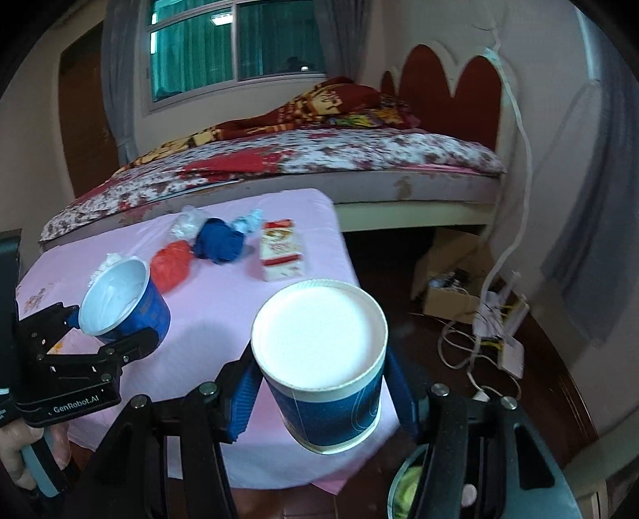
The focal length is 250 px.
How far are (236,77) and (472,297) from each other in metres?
2.216

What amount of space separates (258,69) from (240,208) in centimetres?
185.7

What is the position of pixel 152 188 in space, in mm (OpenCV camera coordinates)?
(-499, -222, 600)

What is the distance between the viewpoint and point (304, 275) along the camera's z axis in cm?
33.0

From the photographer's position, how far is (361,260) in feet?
3.595

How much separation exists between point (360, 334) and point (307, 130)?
130.6 centimetres

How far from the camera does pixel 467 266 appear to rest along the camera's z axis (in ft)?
2.968

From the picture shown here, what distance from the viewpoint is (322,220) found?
456 millimetres

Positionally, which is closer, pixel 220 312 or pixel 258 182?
pixel 220 312

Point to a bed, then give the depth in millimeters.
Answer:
(320, 159), 639 millimeters

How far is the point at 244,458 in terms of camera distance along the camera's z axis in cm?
18.6

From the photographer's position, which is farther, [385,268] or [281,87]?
[281,87]

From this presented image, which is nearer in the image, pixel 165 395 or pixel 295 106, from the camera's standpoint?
pixel 165 395

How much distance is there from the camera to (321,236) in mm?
410

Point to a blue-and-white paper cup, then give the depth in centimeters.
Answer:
(324, 361), 8.7 centimeters

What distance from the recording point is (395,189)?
2.313 ft

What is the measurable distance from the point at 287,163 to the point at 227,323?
491 mm

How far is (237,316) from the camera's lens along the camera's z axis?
0.903 feet

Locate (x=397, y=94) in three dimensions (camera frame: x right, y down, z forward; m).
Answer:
(0.538, -1.163, 1.389)
